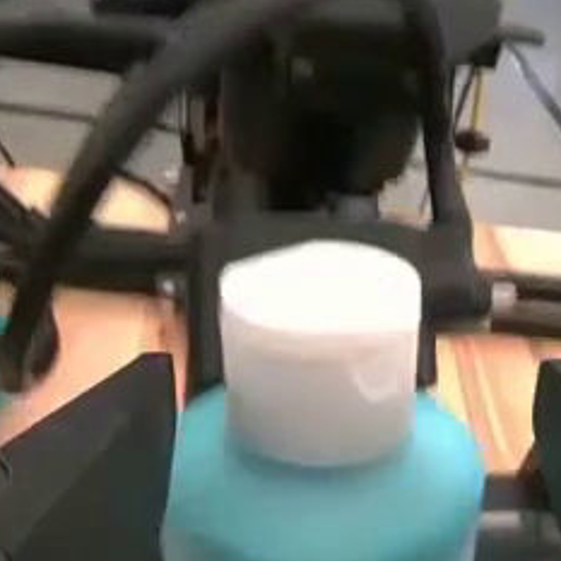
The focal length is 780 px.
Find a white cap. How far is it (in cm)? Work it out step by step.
Pixel: (319, 345)
Opposite edges: (222, 353), (417, 353)
Span in pixels = 417 − 222 = 195 px
Real span ≈ 2.8 cm
Distance from the camera = focal length × real span / span in pixels = 780 × 2.8 / 195 = 11.2 cm
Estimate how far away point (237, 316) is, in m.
0.109
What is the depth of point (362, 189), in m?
0.219
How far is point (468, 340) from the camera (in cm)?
67.1
